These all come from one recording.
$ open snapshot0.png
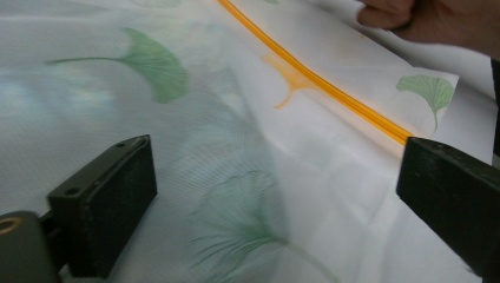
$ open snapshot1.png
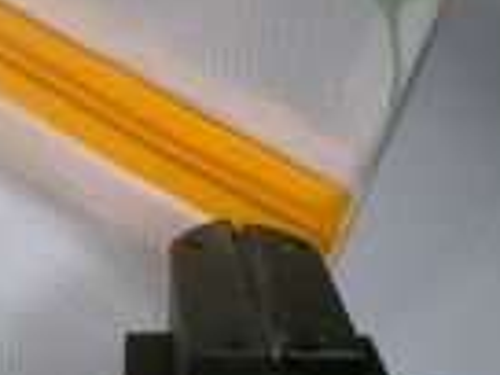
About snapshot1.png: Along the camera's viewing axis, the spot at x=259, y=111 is 0.123 m out.
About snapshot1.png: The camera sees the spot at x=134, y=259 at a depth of 0.110 m.
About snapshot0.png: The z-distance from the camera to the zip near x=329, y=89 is 0.191 m.
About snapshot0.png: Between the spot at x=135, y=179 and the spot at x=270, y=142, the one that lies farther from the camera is the spot at x=270, y=142.
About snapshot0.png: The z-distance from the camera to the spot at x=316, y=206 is 0.134 m.
